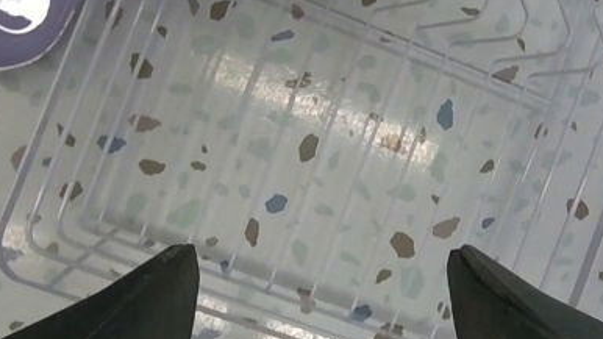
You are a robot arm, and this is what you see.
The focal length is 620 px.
**Along the line the hand is pointing, how far ahead of the fingertips does the dish rack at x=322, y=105 lie?**
about 241 mm

